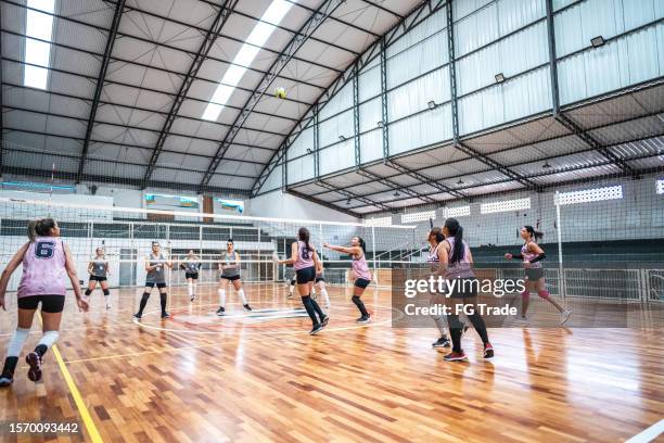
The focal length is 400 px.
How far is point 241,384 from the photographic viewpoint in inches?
160

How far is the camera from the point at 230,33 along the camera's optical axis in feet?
66.1

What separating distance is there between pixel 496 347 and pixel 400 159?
60.1 feet

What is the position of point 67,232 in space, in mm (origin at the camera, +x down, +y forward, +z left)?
(604, 21391, 14007)

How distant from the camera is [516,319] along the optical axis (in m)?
8.35

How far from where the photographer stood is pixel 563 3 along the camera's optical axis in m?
16.3

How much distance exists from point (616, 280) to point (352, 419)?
12.5m

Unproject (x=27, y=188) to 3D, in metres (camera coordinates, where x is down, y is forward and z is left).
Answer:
(-1.96, 23.95, 18.07)

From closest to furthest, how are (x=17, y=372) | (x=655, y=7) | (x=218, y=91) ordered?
(x=17, y=372) < (x=655, y=7) < (x=218, y=91)

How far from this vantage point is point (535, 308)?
403 inches

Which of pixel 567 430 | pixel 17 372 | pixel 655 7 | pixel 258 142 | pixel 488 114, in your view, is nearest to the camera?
pixel 567 430

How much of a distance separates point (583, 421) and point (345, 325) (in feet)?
17.4

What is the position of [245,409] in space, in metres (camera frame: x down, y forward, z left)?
(1.57, 3.37, 0.72)

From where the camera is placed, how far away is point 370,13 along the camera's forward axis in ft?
69.7

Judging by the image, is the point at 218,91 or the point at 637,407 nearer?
the point at 637,407

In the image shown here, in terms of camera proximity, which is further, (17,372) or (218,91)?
(218,91)

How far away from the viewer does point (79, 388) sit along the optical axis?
4008 millimetres

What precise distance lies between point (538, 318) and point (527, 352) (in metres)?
3.61

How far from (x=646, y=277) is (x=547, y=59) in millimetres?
10069

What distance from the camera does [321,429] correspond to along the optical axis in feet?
9.67

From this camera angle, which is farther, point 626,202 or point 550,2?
point 626,202

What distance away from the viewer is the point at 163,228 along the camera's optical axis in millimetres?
25516

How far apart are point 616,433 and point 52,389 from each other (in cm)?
484
